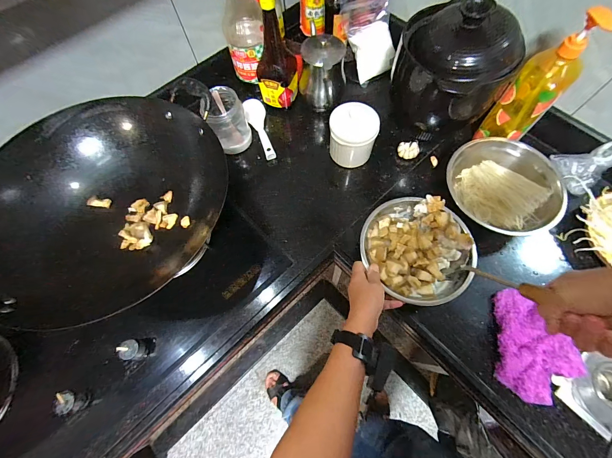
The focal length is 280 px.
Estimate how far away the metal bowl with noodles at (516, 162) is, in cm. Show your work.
Edge pixels: (448, 188), (565, 188)
True span across the view ~ 25.4 cm
Apparent span = 565 - 448 = 117 px
Depth = focal length * true span / apparent span = 280 * 25.4 / 117 = 60.8 cm
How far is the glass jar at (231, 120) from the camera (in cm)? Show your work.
Edge pixels: (215, 86), (239, 153)
True span across the view ~ 17.3 cm
Apparent span = sqrt((239 - 215)**2 + (153 - 86)**2) = 71 px
Depth = focal length * true span / apparent span = 280 * 17.3 / 71 = 68.2 cm
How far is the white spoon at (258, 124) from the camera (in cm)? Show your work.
Edge pixels: (252, 98), (267, 160)
True span across the view ~ 16.4 cm
Apparent span = sqrt((267 - 252)**2 + (160 - 98)**2) = 64 px
Depth = focal length * true span / apparent span = 280 * 16.4 / 64 = 71.8 cm
